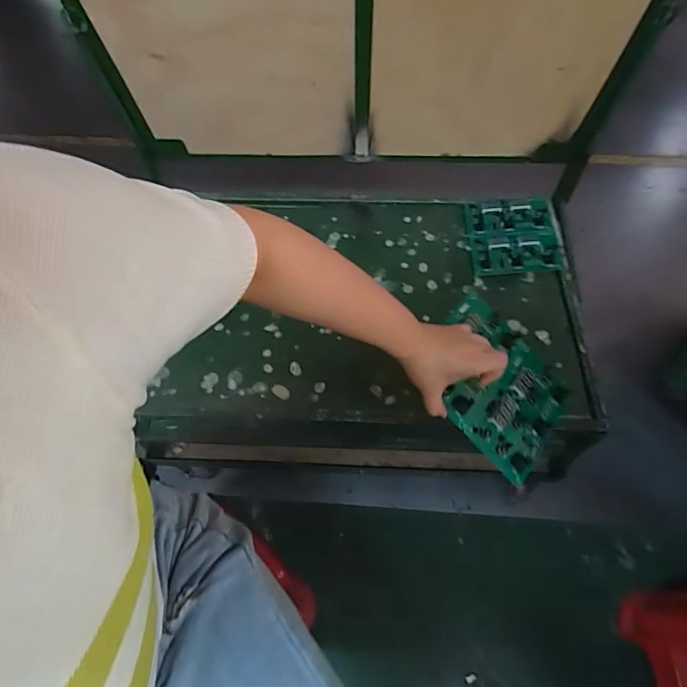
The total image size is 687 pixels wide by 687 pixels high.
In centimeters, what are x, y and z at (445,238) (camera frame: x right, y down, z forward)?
(21.9, -22.6, 98.7)

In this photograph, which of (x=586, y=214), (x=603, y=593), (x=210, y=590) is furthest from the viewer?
(x=586, y=214)

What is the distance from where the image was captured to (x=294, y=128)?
85.8cm

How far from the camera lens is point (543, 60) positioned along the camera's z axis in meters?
0.72

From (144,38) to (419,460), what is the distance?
0.88 meters

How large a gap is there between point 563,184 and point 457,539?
31.80 inches

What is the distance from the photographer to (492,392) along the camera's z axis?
0.59 metres

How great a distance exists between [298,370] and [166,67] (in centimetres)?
54.4

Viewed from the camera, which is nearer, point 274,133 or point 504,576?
point 274,133

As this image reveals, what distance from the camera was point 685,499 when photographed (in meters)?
1.00

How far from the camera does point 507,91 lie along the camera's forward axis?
776 mm

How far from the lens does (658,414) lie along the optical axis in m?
1.13

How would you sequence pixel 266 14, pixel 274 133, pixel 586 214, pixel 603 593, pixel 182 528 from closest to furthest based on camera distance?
pixel 182 528, pixel 266 14, pixel 274 133, pixel 603 593, pixel 586 214

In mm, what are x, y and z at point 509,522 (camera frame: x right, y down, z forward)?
(364, 391, 998)

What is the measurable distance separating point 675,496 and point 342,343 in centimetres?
82.4

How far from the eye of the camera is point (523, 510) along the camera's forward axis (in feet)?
3.33

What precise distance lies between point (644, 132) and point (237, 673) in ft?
7.29

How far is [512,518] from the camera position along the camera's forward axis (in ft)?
3.29

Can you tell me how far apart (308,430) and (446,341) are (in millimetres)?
434

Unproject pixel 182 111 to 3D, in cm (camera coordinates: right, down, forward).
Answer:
(-28.8, -41.4, 82.0)

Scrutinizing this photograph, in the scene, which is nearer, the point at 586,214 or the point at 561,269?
the point at 561,269

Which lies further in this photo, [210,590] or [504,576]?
[504,576]

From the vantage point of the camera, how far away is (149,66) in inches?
29.23
